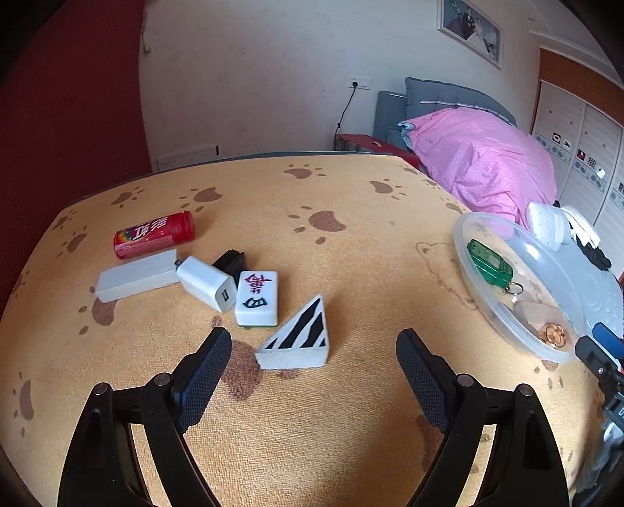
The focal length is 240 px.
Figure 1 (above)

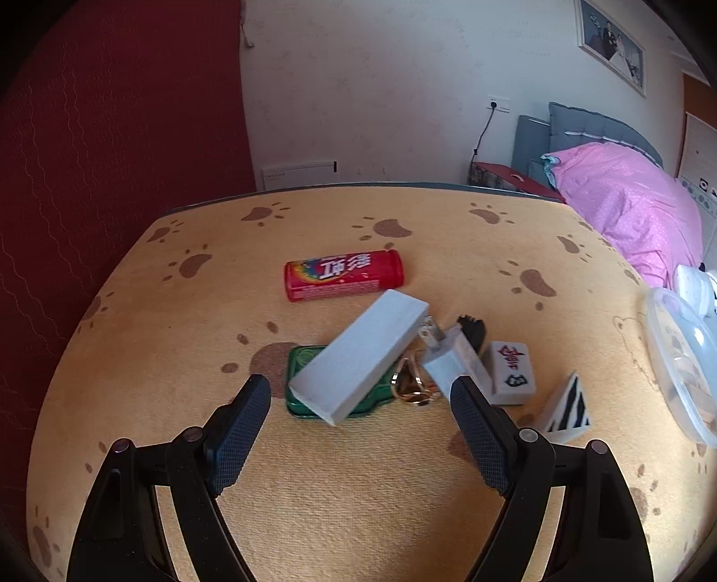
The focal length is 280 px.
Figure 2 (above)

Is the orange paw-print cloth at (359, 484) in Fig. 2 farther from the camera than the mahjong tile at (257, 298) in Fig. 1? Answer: no
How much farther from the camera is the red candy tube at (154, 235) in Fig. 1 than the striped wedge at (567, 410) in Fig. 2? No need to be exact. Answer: 8cm
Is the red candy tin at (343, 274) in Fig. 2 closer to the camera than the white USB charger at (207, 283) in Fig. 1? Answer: no
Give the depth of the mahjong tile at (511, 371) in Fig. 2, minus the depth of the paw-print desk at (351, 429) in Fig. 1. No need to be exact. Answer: 3cm
